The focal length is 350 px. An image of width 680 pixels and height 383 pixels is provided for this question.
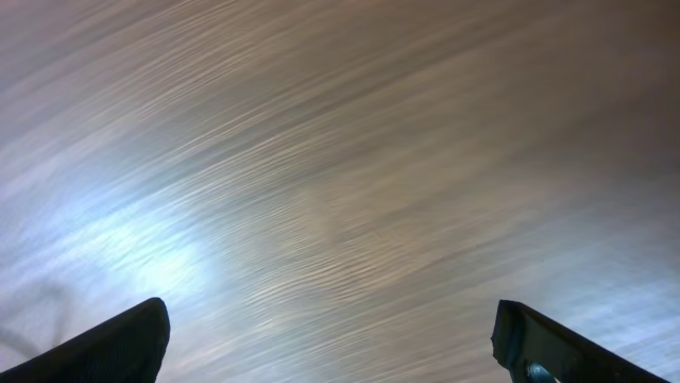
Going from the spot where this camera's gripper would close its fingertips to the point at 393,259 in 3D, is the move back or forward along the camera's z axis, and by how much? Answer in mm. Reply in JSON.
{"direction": "forward", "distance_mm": 182}

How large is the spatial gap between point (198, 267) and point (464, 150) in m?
0.237

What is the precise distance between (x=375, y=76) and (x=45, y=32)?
0.897ft

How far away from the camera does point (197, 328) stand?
0.295 meters

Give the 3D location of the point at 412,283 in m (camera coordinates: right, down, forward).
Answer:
(0.061, 0.075, 0.278)

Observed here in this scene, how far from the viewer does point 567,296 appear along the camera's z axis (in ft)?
0.885

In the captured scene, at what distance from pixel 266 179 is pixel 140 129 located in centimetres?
11.3

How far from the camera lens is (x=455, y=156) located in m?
0.266

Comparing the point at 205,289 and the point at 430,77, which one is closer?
the point at 430,77

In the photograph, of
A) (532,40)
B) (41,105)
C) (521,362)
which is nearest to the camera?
(521,362)

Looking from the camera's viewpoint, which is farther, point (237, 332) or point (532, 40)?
point (237, 332)

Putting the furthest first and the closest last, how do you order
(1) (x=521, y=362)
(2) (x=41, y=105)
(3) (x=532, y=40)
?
(2) (x=41, y=105), (3) (x=532, y=40), (1) (x=521, y=362)

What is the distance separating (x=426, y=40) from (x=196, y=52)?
181mm

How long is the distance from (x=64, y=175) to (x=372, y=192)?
262 mm

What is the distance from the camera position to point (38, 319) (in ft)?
1.003

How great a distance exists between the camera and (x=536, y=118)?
259 mm

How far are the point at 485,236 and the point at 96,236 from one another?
1.065 feet

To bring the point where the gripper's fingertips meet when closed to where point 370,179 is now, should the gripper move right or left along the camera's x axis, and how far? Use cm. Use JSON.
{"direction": "right", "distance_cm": 2.7}

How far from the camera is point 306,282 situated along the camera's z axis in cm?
28.4

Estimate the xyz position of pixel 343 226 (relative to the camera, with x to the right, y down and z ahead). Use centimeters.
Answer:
(0.6, 2.8, 27.8)

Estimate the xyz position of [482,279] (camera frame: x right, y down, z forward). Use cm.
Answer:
(11.6, 7.0, 27.3)

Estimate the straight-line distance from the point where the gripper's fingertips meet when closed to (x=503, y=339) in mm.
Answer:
46

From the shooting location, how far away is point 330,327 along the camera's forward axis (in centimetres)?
28.6

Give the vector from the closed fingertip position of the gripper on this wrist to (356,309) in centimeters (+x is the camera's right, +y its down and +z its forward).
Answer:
(1.7, 6.2, 18.8)

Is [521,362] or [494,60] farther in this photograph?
[494,60]

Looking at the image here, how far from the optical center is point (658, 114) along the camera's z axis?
0.253 metres

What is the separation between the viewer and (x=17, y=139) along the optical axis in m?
0.291
